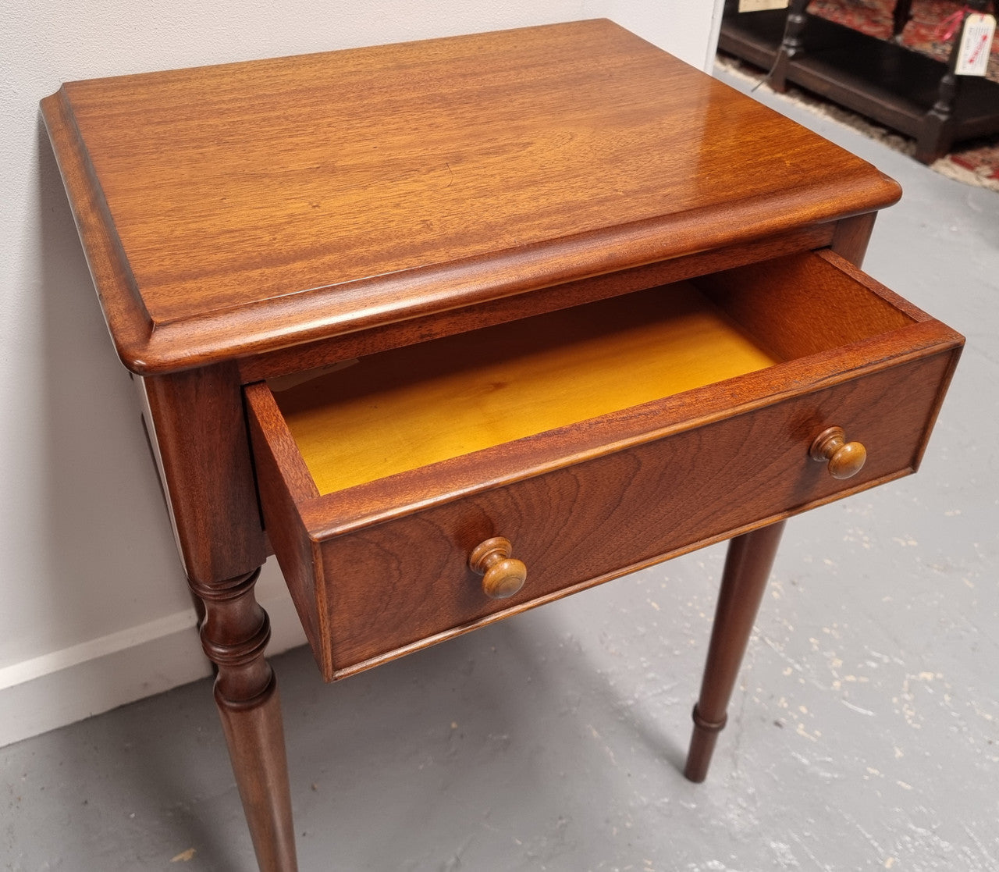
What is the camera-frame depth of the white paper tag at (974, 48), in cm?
199.0
